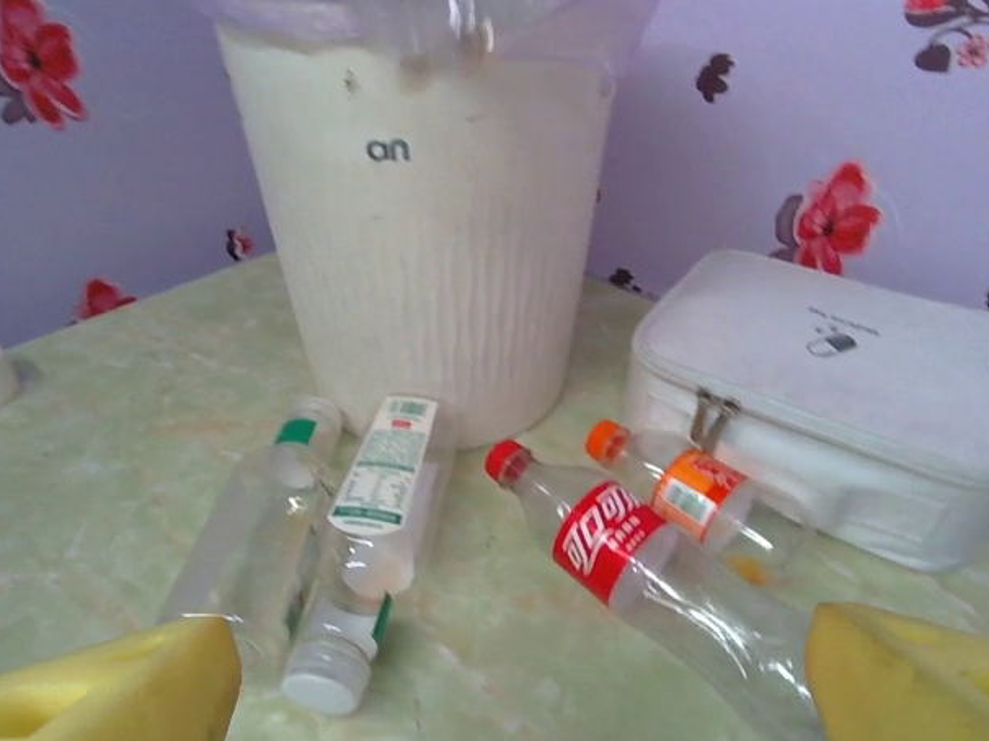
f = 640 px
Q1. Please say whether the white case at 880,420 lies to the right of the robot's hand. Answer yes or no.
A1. yes

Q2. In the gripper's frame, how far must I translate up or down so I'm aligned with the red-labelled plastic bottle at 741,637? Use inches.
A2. down 6.9

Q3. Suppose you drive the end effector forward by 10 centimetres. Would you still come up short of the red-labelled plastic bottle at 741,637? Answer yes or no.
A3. yes

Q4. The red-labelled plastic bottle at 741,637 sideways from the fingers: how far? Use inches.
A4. right 4.6

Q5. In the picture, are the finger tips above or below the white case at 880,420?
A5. below

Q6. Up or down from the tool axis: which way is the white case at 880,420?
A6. down

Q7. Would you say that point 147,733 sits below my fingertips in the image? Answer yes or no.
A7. yes

